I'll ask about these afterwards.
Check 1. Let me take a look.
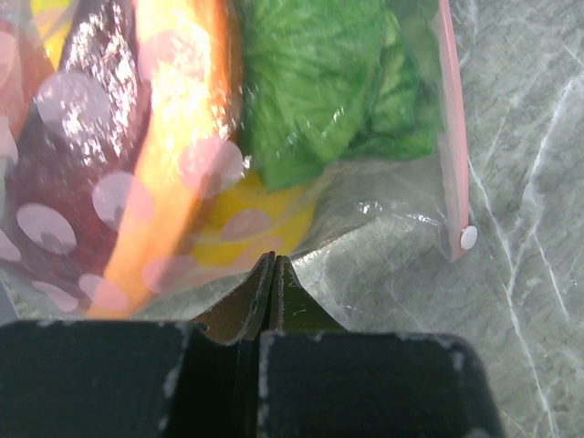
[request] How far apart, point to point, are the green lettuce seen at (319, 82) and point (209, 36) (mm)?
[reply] The distance is about 44 millimetres.
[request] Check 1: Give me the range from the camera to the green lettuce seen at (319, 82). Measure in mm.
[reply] 139 millimetres, roughly.
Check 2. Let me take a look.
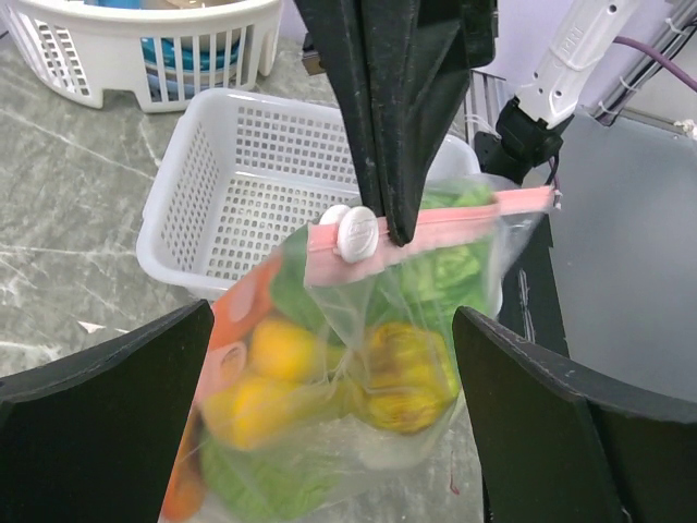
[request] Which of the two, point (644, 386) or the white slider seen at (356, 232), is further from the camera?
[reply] My answer is point (644, 386).
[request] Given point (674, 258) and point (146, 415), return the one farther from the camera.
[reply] My answer is point (674, 258).
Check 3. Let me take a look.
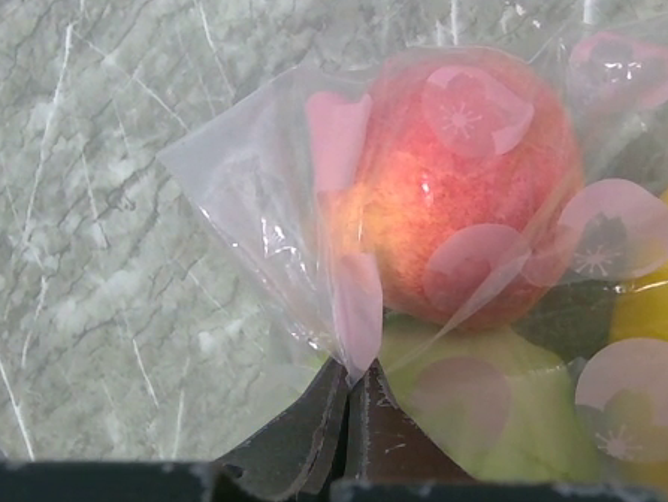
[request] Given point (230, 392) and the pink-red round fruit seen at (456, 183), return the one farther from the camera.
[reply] Looks like point (230, 392).
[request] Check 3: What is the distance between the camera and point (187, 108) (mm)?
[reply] About 237 millimetres.
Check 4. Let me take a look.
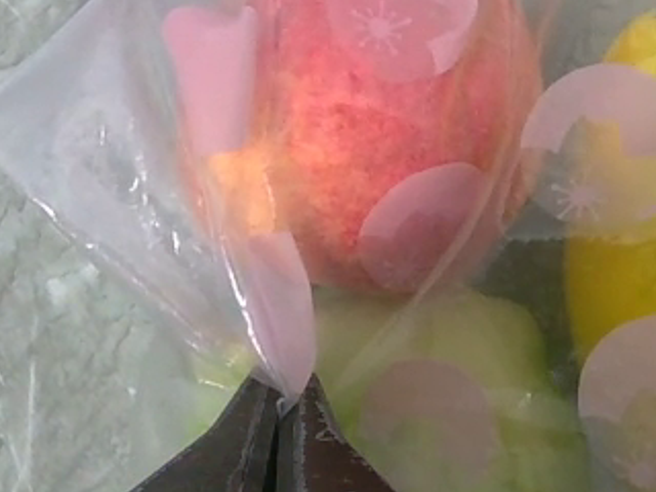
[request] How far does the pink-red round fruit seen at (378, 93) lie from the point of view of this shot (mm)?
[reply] I'd estimate 156 millimetres.
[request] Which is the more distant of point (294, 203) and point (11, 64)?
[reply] The more distant is point (11, 64).
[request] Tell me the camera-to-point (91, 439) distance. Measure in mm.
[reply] I'd estimate 260 millimetres.
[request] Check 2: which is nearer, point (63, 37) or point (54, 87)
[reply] Point (63, 37) sits closer.
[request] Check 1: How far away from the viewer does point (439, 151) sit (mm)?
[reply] 242 millimetres or so.
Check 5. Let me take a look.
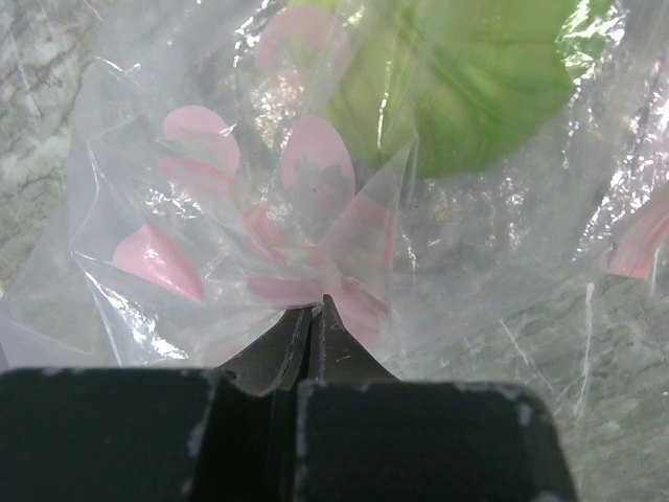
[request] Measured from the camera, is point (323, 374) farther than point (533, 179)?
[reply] nope
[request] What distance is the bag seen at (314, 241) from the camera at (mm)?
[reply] Close to 216 millimetres.
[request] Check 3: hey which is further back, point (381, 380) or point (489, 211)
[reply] Probably point (489, 211).
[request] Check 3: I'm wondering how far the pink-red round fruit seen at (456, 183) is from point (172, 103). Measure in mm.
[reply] Looks like 137 millimetres.
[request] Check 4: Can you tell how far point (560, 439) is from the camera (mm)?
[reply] Point (560, 439) sits about 161 millimetres away.
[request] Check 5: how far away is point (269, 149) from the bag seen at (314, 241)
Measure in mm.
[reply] It comes to 52 millimetres.
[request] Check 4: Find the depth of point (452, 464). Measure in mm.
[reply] About 156 millimetres from the camera.
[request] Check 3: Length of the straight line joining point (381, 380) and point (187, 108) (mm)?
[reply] roughly 158 millimetres
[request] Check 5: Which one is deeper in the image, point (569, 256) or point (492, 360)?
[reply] The farther one is point (492, 360).
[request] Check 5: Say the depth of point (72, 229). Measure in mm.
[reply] I'd estimate 239 millimetres.
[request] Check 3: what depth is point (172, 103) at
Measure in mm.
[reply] It's 239 millimetres away.
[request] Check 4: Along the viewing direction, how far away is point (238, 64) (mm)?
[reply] Somewhere near 161 millimetres.
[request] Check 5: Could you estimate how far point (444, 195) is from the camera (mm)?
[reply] Estimated at 204 millimetres.
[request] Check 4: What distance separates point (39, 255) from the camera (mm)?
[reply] I'd say 251 millimetres.
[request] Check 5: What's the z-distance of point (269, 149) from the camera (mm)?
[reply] About 207 millimetres.
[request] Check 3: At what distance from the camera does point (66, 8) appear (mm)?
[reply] Looks like 249 millimetres.
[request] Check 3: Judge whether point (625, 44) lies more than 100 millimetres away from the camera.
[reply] yep
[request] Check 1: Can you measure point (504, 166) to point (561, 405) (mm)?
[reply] 156 millimetres or so.
